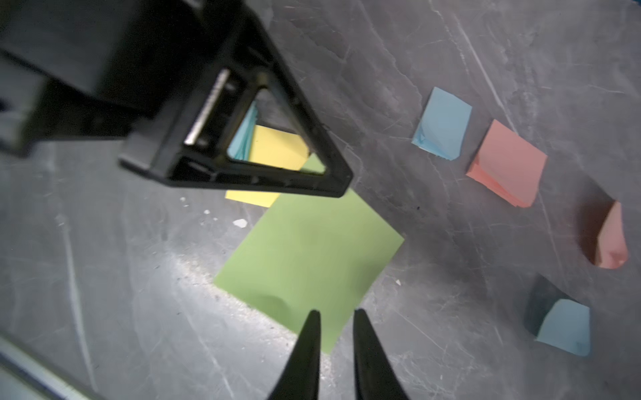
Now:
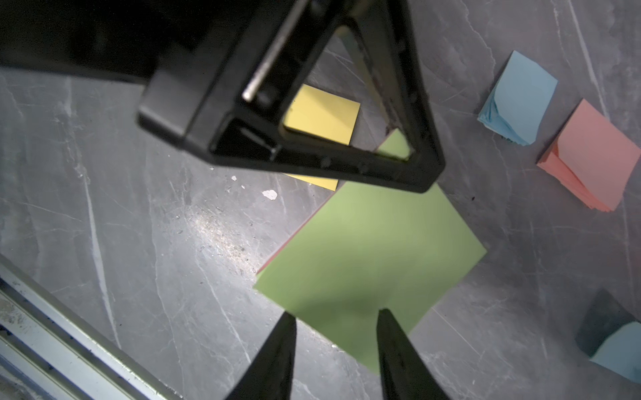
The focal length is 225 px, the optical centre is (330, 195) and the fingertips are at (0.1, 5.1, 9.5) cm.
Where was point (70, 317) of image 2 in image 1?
[45, 365]
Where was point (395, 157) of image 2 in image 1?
[314, 173]
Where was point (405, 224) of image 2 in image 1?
[335, 227]
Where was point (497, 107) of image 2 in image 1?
[423, 131]
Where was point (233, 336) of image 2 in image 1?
[211, 363]
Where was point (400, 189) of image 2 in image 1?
[320, 196]
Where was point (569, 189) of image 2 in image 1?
[494, 191]
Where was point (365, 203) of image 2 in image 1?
[298, 212]
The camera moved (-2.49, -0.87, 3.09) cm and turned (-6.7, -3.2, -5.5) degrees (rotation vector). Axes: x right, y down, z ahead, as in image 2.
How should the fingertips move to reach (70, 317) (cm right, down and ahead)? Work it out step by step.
Same point in image 1: (45, 365)
Lens distortion: small, but non-square pixels can throw off triangulation
Estimated depth ≈ 20.5 cm
Right of the camera ≈ -23.8 cm
Down from the camera ≈ 10.4 cm
From the fingertips = (right, down, depth) − fingertips = (-23.8, 10.4, 20.5) − (0.1, 5.1, 9.5) = (-23.9, 5.3, 11.0) cm
Between the fingers? no
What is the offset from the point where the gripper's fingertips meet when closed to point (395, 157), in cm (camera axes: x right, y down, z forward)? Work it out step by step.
Same point in image 1: (314, 173)
Lens distortion: small
With the camera's turn undone = (314, 173) rotated by (6.7, 3.2, 5.5) degrees = (330, 145)
Disparity in x = 330 − 395 = -65 px
Pixels from centre = 330 − 330 = 0 px
Depth = (focal length × move right − pixels from centre × move ahead) / disparity = (225 × (-2.49) − 0 × 3.09) / (-65) = (-560.25 − 0) / (-65) = -560.25 / (-65) = 8.6 cm
Right of the camera ≈ 2.5 cm
Down from the camera ≈ -1.3 cm
From the fingertips = (right, down, depth) − fingertips = (2.5, -1.3, 8.6) − (0.1, 5.1, 9.5) = (2.4, -6.4, -0.9) cm
Between the fingers? no
